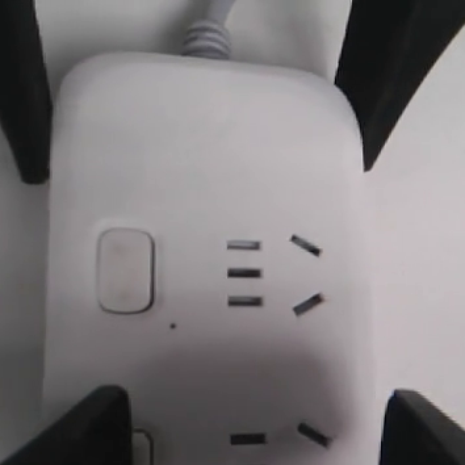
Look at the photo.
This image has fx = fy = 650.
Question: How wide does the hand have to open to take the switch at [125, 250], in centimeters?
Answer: 1.1cm

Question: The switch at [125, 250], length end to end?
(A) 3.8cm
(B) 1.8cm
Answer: B

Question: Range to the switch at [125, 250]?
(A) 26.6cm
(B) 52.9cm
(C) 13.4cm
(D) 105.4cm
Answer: C

